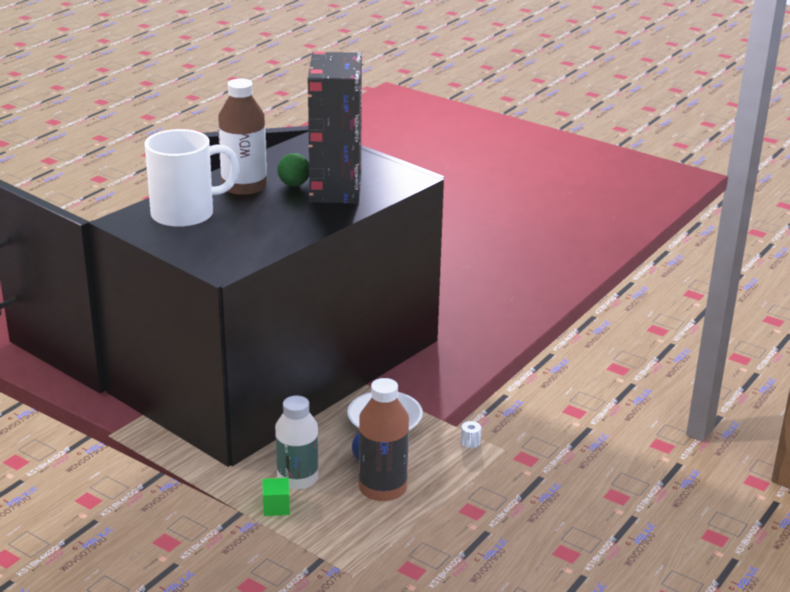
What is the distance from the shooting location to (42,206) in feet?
5.494

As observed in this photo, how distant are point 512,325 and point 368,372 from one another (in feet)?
0.845

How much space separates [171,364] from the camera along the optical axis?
64.27 inches

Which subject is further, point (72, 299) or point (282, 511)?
point (72, 299)

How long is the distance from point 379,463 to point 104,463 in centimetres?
152.3

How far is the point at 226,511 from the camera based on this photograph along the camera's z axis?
2804 mm

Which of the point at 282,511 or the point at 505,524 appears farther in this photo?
the point at 505,524

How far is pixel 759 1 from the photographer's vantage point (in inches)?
99.90

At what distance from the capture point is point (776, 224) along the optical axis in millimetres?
3984

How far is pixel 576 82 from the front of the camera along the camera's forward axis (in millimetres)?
4954

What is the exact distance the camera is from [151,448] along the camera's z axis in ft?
5.460

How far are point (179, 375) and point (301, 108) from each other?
3155 millimetres

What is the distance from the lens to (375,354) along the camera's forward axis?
1784mm

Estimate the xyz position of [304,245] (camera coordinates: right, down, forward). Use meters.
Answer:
(-0.108, -0.060, 1.597)

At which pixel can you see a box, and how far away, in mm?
(335,126), 1642 mm

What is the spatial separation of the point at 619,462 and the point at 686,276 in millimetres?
902

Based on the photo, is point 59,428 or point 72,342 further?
point 59,428

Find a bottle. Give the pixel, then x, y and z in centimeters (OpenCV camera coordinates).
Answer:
[297,444], at (-11.4, 17.4, 156.6)

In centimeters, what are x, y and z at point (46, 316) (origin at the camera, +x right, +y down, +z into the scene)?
(-46.1, 2.7, 177.1)
